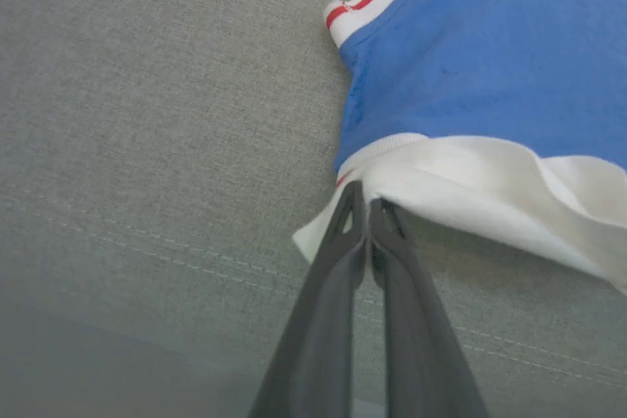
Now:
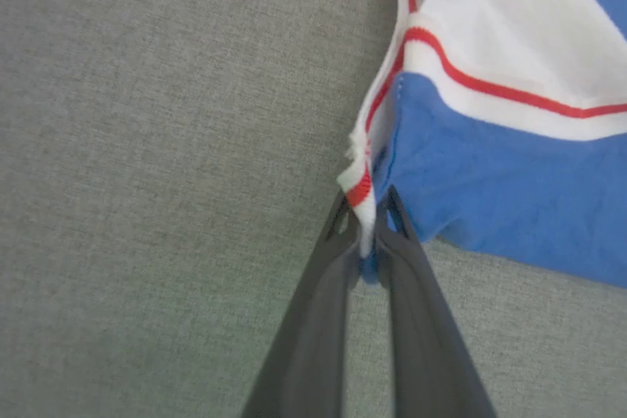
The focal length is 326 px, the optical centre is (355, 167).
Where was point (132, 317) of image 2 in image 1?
[198, 109]
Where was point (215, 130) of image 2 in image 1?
[275, 7]
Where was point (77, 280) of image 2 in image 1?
[160, 79]
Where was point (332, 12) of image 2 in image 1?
out of view
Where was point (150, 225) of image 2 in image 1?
[222, 52]
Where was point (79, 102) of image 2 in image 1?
out of view
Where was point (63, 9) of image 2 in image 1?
out of view
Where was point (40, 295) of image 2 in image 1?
[128, 85]
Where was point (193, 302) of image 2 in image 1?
[247, 106]
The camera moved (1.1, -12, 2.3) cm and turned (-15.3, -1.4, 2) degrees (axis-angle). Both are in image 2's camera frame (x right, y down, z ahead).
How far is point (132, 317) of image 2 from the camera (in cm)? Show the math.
Match in image 1: (198, 109)
Lens distortion: small
With the camera's turn undone = (198, 109) rotated by (15.3, 1.4, -2) degrees = (191, 20)
Shift in y = 20 − 317 = -297 px
Pixels from centre = 20 − 167 = -147 px
Depth = (focal length × move down − pixels from centre × move ahead) / shift = (326 × (-12) − (-147) × 2.3) / (-297) = (-3912 − (-338.1)) / (-297) = -3573.9 / (-297) = 12.0 cm
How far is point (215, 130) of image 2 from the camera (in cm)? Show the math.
Match in image 1: (275, 7)
Lens distortion: small
With the camera's turn undone = (275, 7) rotated by (15.3, 1.4, -2) degrees = (260, -115)
Shift in y = -115 − 130 = -245 px
Pixels from centre = -115 − 167 = -282 px
Depth = (focal length × move down − pixels from centre × move ahead) / shift = (326 × (-12) − (-282) × 2.3) / (-245) = (-3912 − (-648.6)) / (-245) = -3263.4 / (-245) = 13.3 cm
